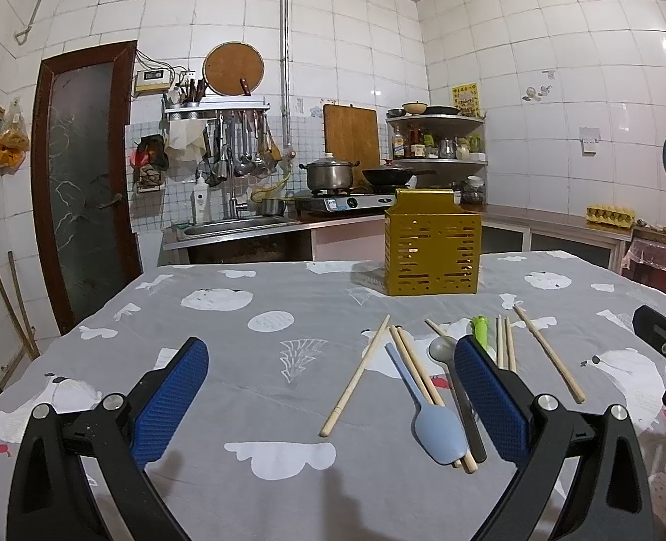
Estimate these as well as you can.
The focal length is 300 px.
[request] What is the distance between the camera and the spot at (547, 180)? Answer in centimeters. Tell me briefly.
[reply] The distance from the camera to the spot at (547, 180) is 155 cm.
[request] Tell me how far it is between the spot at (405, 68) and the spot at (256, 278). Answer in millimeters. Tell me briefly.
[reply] distance from the spot at (405, 68) to the spot at (256, 278) is roughly 2346 mm
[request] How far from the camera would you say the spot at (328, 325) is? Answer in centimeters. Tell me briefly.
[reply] In this image, the depth of the spot at (328, 325) is roughly 38 cm.
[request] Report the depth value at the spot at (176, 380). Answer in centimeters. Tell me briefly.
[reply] The spot at (176, 380) appears at a camera distance of 8 cm.
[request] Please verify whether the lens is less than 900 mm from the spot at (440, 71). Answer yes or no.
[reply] no
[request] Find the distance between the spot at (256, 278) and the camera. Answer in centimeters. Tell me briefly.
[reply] The z-distance from the camera to the spot at (256, 278) is 56 cm.
